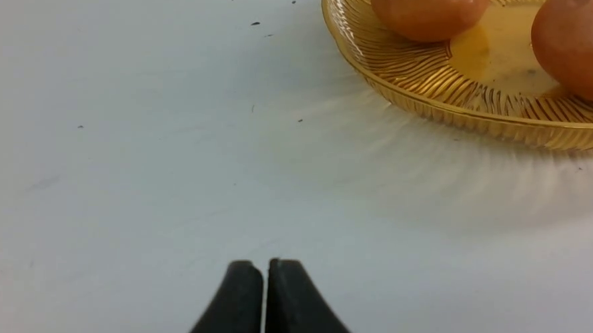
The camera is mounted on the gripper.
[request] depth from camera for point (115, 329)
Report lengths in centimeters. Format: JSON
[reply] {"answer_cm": 25.0}
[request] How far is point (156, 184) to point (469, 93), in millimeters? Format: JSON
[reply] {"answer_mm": 179}
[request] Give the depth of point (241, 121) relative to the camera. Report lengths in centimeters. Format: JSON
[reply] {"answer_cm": 34.7}
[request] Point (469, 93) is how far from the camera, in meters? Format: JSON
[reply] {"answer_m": 0.343}
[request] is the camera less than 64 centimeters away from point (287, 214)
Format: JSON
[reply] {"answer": true}
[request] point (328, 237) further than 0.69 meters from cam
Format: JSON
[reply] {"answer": false}
